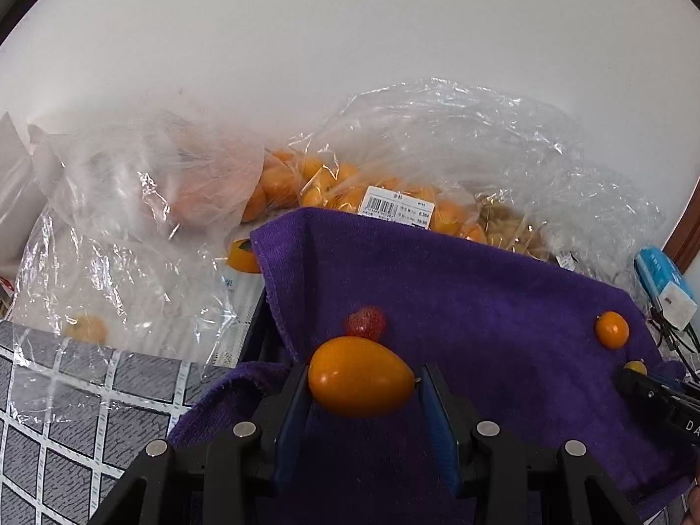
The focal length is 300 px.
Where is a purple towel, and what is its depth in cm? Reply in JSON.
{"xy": [365, 516], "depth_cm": 10.3}
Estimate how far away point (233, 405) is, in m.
0.097
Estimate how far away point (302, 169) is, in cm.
24.2
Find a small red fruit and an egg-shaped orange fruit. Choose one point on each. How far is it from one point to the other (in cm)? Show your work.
Small red fruit: pixel (368, 321), depth ≈ 15.8 cm
Egg-shaped orange fruit: pixel (357, 377), depth ≈ 10.2 cm
Gap across the image ≈ 1.5 cm
Depth gap = 15.8 - 10.2 = 5.6 cm
Distance = √(gap across the image² + depth gap²) = √(1.5² + 5.6²) = 5.8 cm
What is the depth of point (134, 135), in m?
0.148
